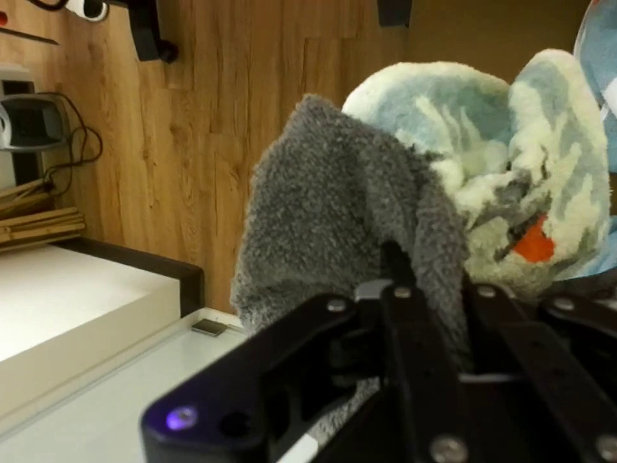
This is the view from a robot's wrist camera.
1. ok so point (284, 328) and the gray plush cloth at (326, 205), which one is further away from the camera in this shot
gray plush cloth at (326, 205)
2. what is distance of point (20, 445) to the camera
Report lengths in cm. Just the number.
107.6
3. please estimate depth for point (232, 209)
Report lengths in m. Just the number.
1.528
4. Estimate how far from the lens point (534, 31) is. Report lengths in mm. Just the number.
590
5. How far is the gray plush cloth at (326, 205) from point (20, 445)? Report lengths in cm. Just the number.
121.9
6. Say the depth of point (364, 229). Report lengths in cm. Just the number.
15.6
